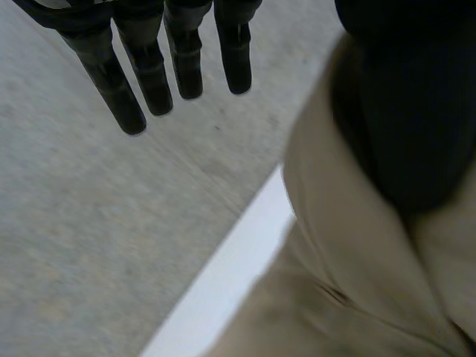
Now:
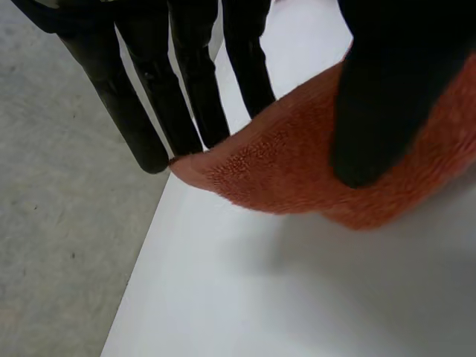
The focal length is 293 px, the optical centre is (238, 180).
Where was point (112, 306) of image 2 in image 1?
[147, 335]
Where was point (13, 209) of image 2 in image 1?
[95, 211]
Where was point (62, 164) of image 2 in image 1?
[148, 180]
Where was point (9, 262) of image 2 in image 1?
[75, 260]
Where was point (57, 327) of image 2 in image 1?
[94, 338]
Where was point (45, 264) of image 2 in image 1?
[103, 272]
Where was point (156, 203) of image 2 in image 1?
[220, 242]
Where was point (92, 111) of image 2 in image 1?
[190, 136]
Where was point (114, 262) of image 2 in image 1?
[163, 290]
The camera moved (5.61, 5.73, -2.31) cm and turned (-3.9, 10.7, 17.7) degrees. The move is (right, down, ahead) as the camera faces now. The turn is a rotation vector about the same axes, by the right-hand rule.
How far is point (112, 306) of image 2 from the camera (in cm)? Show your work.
Same point in image 1: (147, 335)
Lens distortion: small
Without the rotation = (147, 335) rotated by (3.9, -10.7, -17.7) degrees = (140, 348)
Shift in y = 348 - 306 = 42 px
Pixels from centre = 348 - 180 = 168 px
Depth = (focal length × move down - pixels from centre × move ahead) / shift = (293 × 5.73 - 168 × (-2.31)) / 42 = (1678.89 - (-388.08)) / 42 = 2066.97 / 42 = 49.2 cm
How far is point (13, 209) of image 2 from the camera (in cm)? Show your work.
Same point in image 1: (95, 211)
Lens distortion: small
Without the rotation = (95, 211) rotated by (3.9, -10.7, -17.7) degrees = (38, 249)
Shift in y = 249 - 209 = 40 px
Pixels from centre = 249 - 180 = 69 px
Depth = (focal length × move down - pixels from centre × move ahead) / shift = (293 × 5.73 - 69 × (-2.31)) / 40 = (1678.89 - (-159.39)) / 40 = 1838.28 / 40 = 46.0 cm
